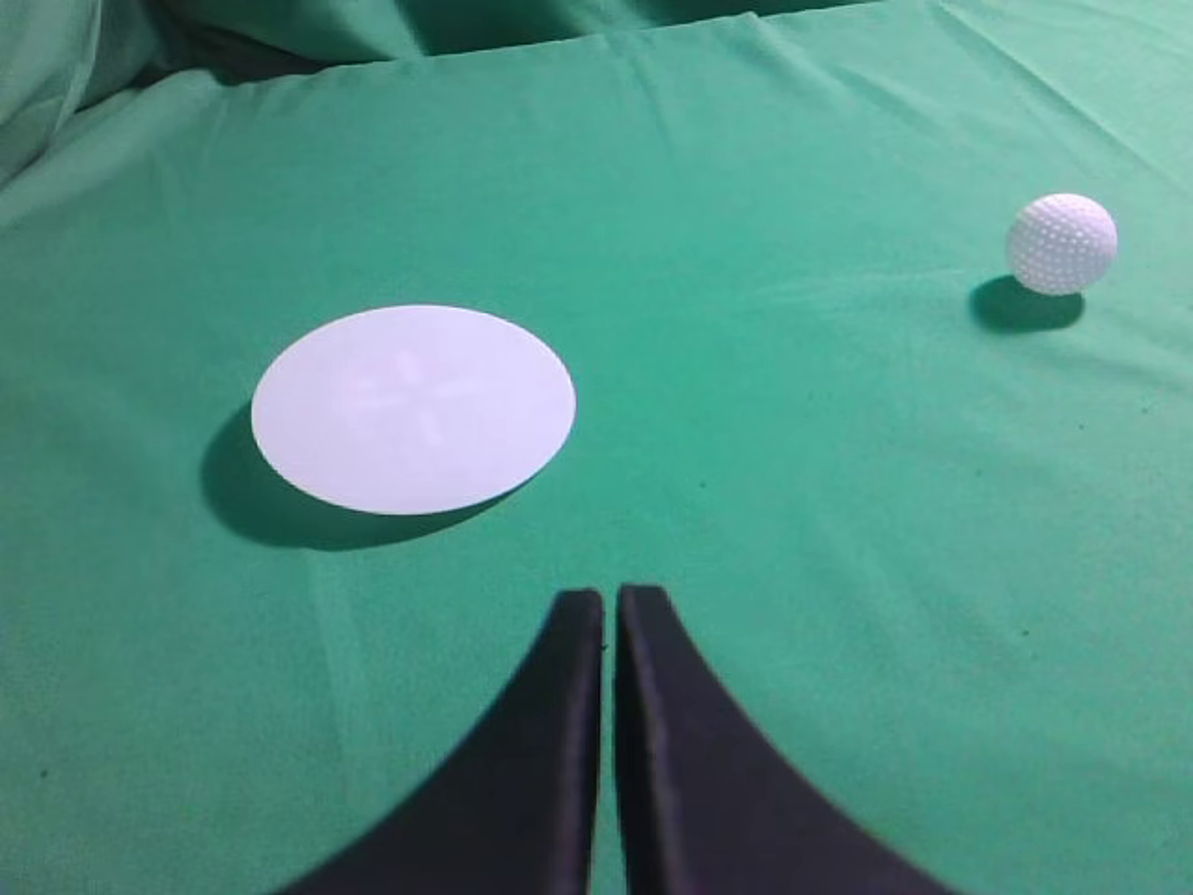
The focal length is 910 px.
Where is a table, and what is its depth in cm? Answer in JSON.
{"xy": [783, 562], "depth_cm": 28.4}
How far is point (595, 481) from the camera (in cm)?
31.7
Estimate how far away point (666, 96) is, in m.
0.572
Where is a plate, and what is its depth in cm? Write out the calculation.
Location: (412, 409)
Opposite edges: (252, 409), (575, 409)
Apparent span = 575 - 252 = 323 px
Real span ~ 11.8 cm
Depth = focal length * real span / apparent span = 910 * 11.8 / 323 = 33.2 cm
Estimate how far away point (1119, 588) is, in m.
0.268
